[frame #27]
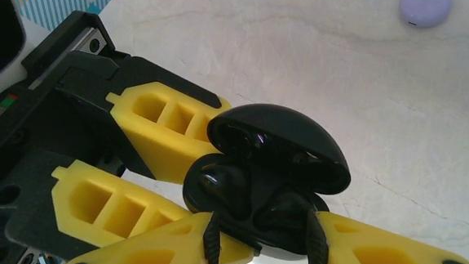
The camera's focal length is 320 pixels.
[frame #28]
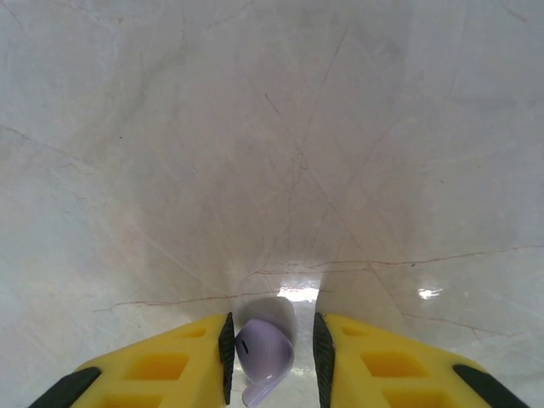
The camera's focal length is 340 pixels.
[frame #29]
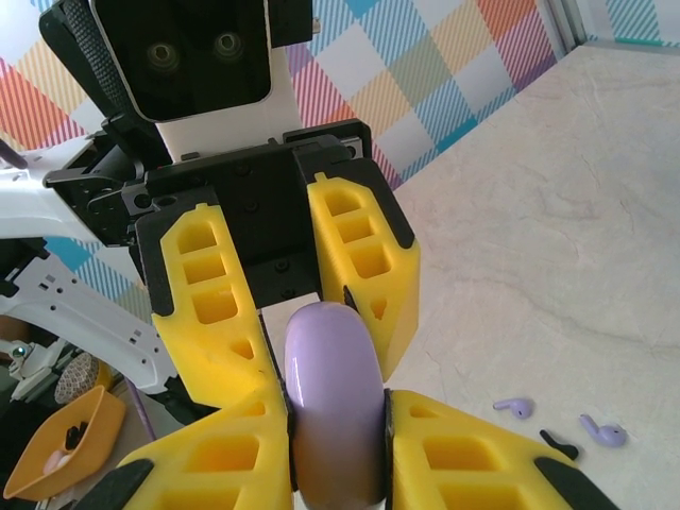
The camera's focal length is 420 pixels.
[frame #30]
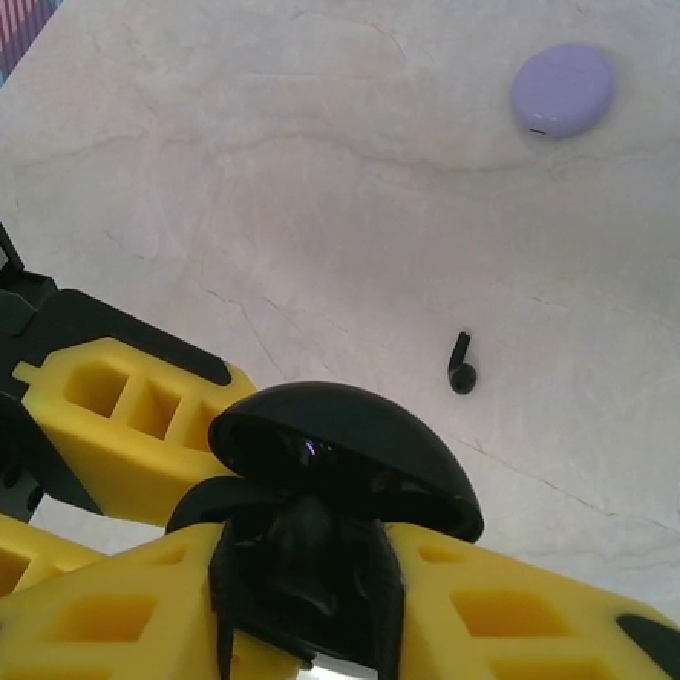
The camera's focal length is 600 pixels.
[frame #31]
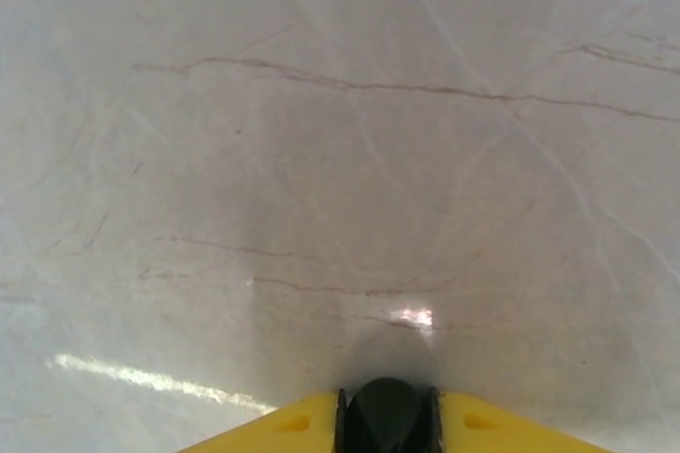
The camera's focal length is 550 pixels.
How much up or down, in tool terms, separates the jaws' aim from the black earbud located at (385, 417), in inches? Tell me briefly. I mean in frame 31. About 0.3 inches up.
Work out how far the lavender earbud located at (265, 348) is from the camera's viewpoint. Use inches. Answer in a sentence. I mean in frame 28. That's 3.5 inches.
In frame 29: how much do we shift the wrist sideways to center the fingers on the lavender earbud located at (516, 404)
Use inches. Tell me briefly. About 6.3 inches to the right.
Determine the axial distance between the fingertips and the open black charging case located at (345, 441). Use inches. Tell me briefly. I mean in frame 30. 0.3 inches ahead.
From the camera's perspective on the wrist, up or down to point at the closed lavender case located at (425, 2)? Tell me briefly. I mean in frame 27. Needs to go up.
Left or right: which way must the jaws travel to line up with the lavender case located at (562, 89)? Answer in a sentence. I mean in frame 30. That's right.
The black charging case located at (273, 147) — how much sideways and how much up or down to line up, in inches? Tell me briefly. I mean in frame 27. 0.1 inches to the right and 0.7 inches up, roughly.
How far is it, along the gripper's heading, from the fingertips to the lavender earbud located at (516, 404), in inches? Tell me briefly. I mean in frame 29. Approx. 8.2 inches.
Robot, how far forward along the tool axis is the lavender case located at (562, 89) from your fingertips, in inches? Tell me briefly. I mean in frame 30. 10.3 inches or so.
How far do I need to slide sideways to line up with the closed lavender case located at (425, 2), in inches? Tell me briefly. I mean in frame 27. Approximately 6.7 inches to the right.
